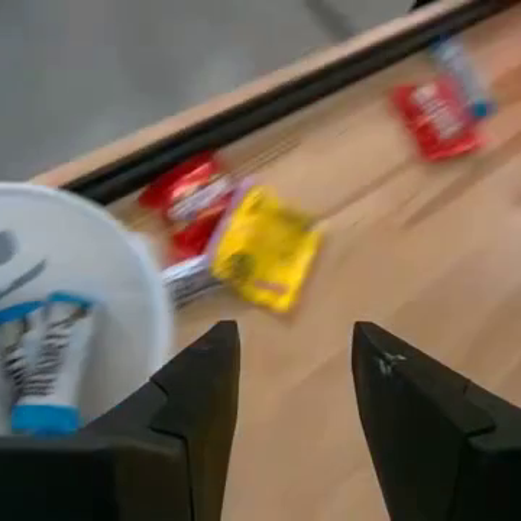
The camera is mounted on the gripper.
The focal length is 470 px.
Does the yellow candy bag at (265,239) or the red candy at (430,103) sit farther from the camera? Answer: the red candy
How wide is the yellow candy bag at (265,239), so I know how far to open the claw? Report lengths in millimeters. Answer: 73 millimeters
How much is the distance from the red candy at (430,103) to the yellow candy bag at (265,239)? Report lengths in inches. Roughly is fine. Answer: 9 inches
